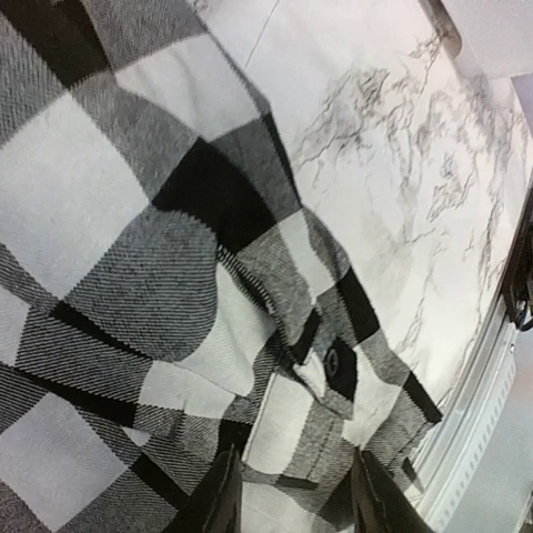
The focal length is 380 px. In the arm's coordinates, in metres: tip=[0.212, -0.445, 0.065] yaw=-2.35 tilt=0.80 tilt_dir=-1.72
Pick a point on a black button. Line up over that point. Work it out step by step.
Black button: pixel (332, 358)
Where the gripper would land: (220, 422)
Gap right in the picture ≈ 0.046 m
Gap up in the picture ≈ 0.019 m
Picture right, in the arm's axes = (cos(yaw), sin(yaw)) = (cos(-2.35), sin(-2.35)) = (-0.703, -0.711)
Picture up, in the arm's axes = (-sin(yaw), cos(yaw)) = (0.711, -0.703)
Move = gap right × picture right + gap up × picture up = 0.046 × (-0.703, -0.711) + 0.019 × (0.711, -0.703) = (-0.019, -0.046) m
Goal = tip + move = (0.212, -0.445) + (-0.019, -0.046) = (0.193, -0.491) m
Distance to move = √((-0.019)² + (-0.046)²) = 0.050 m
Lined up to begin with (within 0.02 m)? 0.050 ≥ 0.02, so no
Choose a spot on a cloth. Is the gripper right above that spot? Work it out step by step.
Cloth: pixel (147, 311)
Where the gripper would land: (220, 422)
Gap right in the picture ≈ -0.029 m
Gap up in the picture ≈ 0.044 m
Picture right, in the arm's axes = (cos(yaw), sin(yaw)) = (cos(-2.35), sin(-2.35)) = (-0.703, -0.711)
Picture up, in the arm's axes = (-sin(yaw), cos(yaw)) = (0.711, -0.703)
Move = gap right × picture right + gap up × picture up = -0.029 × (-0.703, -0.711) + 0.044 × (0.711, -0.703) = (0.052, -0.010) m
Goal = tip + move = (0.212, -0.445) + (0.052, -0.010) = (0.264, -0.455) m
Distance to move = √(0.052² + (-0.010)²) = 0.053 m
Lined up (within 0.02 m)? 0.053 ≥ 0.02, so no
